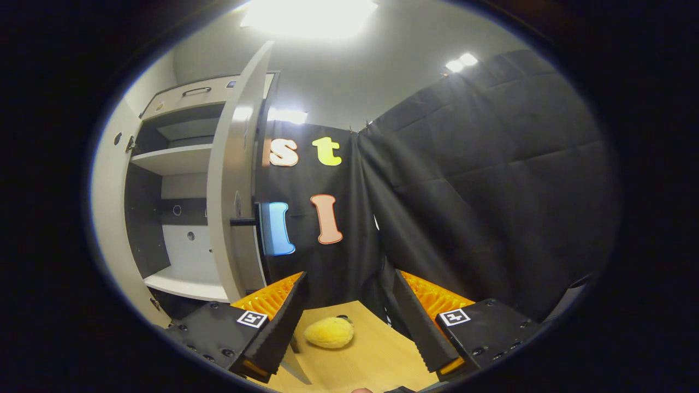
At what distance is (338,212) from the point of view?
0.971 meters

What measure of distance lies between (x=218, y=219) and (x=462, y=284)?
33.95 inches

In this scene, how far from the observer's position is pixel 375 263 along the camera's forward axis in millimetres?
970

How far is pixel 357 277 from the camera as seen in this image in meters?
0.918

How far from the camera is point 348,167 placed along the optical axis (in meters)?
1.121

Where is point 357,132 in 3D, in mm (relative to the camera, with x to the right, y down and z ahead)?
(61, -642, 1342)

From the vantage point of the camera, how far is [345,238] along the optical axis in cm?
95.6

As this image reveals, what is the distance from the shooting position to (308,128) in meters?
1.114

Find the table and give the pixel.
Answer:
(377,355)

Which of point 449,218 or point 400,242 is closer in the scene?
point 449,218

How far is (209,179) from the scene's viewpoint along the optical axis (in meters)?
0.124

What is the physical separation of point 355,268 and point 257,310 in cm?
93.6

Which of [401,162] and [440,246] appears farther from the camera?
[401,162]

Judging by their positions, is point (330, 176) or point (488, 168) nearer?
point (488, 168)

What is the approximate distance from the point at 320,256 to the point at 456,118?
1030mm

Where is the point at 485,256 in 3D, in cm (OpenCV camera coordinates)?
(54.8, 25.7, 51.4)

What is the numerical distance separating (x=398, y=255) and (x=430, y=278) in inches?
9.33

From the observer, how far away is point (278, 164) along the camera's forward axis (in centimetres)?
86.9
